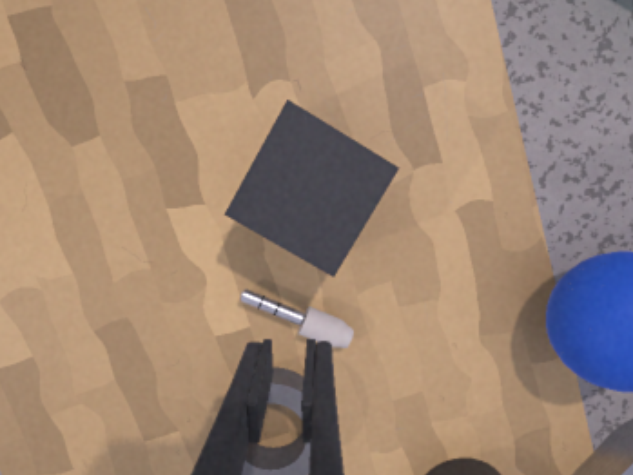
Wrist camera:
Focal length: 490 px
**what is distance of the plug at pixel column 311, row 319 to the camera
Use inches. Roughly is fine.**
~8 in

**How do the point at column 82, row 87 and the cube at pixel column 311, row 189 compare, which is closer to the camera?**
the cube at pixel column 311, row 189

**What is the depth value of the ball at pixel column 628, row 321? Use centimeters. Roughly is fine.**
~17 cm

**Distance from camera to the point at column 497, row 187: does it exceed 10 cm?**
yes

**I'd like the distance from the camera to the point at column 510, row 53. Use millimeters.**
~214 mm

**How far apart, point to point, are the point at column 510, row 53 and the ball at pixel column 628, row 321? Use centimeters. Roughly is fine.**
~12 cm

